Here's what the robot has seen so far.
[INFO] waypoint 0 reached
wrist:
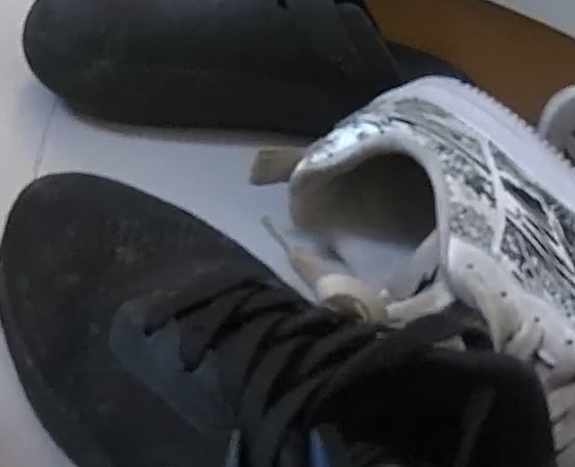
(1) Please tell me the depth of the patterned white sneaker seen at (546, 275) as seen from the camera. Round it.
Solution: approx. 27 cm
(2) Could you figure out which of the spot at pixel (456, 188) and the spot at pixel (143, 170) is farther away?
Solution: the spot at pixel (143, 170)
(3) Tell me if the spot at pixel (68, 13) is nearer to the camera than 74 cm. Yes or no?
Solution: yes
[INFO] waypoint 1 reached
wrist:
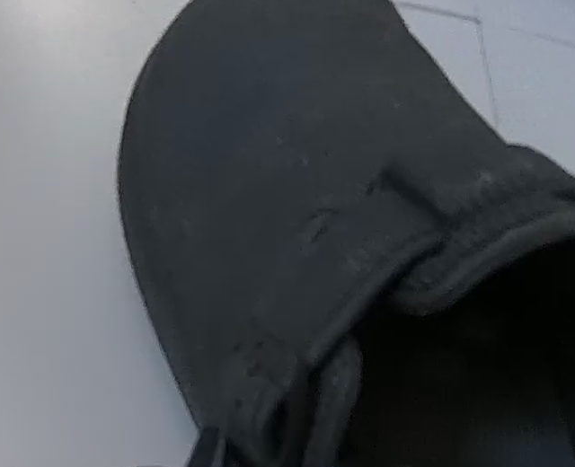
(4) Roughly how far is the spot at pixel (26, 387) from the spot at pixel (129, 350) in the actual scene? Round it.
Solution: approx. 4 cm
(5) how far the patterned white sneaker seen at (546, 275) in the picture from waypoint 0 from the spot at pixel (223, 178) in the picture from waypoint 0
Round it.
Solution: approx. 18 cm
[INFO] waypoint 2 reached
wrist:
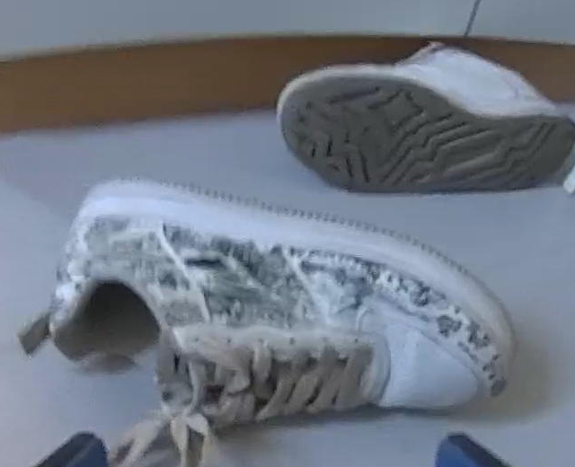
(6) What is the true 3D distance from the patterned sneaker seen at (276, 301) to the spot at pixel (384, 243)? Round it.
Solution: approx. 7 cm
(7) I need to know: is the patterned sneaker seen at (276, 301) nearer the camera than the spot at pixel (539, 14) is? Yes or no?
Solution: yes
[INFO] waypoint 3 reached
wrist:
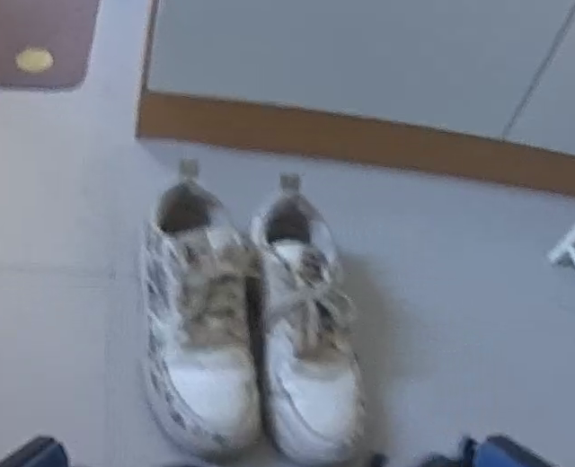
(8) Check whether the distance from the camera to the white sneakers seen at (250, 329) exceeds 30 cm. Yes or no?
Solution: yes
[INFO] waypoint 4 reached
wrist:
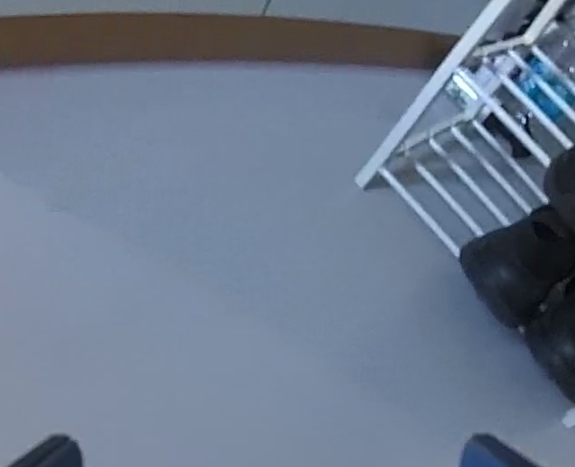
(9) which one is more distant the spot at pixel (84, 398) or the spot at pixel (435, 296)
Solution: the spot at pixel (435, 296)
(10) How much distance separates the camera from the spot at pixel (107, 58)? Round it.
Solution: approx. 80 cm
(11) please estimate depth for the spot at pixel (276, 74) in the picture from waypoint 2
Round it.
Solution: approx. 61 cm
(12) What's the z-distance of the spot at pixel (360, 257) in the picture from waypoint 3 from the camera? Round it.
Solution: approx. 82 cm
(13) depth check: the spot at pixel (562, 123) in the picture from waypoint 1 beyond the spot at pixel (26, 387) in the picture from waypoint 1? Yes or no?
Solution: yes
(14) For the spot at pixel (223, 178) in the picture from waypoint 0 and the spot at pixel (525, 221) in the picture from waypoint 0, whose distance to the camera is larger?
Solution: the spot at pixel (223, 178) in the picture from waypoint 0
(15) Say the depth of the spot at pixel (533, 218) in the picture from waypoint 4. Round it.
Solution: approx. 77 cm
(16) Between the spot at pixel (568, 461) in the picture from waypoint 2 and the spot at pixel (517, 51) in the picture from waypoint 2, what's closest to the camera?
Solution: the spot at pixel (568, 461) in the picture from waypoint 2
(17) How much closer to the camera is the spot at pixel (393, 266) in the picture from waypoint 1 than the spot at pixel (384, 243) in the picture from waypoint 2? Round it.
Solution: 30 cm
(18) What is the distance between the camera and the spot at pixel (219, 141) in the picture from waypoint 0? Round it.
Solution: approx. 38 cm
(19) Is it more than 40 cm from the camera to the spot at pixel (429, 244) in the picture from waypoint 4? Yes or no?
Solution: yes
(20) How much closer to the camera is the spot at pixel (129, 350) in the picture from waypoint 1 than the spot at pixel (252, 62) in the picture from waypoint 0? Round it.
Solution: 15 cm
